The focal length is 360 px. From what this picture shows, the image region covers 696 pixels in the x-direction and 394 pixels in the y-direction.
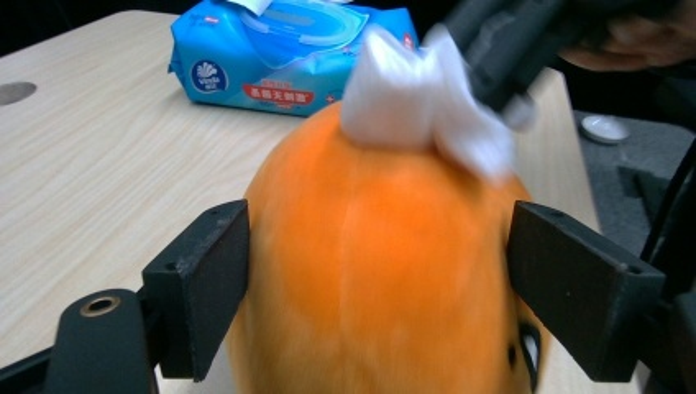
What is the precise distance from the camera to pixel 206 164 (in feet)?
0.87

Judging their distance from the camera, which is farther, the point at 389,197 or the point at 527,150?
the point at 527,150

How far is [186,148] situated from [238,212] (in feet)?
0.73

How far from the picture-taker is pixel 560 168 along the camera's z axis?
0.27 metres

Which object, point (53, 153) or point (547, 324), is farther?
point (53, 153)

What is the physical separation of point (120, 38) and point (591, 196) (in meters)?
0.53

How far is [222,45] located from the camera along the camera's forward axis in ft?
0.93

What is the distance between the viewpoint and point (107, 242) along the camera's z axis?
0.21 meters

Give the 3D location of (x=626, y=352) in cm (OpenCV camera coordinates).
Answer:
(5.2, 2.9, 6.5)

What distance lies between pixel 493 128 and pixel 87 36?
537 mm

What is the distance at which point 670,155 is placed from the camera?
1.35m

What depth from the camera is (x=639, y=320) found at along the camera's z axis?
2.51 inches

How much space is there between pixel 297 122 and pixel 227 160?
0.235 ft

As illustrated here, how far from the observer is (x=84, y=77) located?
36.5 centimetres

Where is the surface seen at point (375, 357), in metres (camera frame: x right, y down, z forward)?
(0.007, 0.039, 0.086)

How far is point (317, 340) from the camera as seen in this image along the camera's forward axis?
0.07 meters

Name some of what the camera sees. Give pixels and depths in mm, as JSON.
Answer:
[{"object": "white wipe", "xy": [427, 99], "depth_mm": 94}]

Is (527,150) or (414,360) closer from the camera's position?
(414,360)
